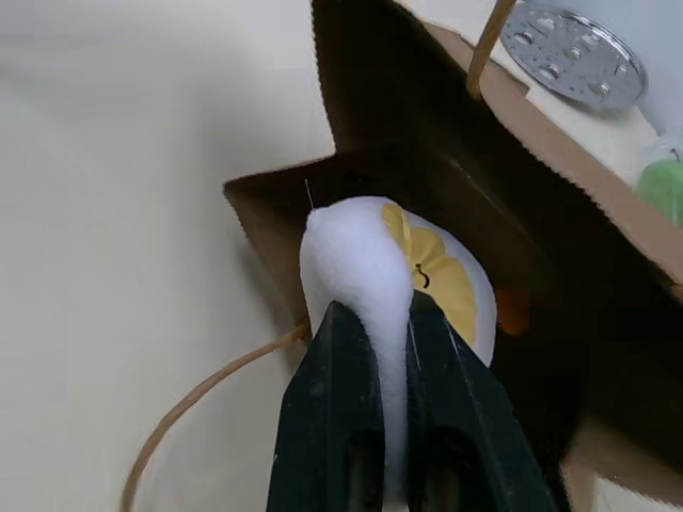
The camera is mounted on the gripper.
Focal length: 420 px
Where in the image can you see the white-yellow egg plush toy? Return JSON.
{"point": [358, 251]}
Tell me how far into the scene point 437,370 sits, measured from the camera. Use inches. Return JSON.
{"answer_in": 2.5}
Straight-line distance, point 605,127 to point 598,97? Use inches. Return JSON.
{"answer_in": 1.4}
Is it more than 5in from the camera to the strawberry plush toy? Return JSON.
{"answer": null}
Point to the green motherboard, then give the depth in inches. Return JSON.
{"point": null, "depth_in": null}
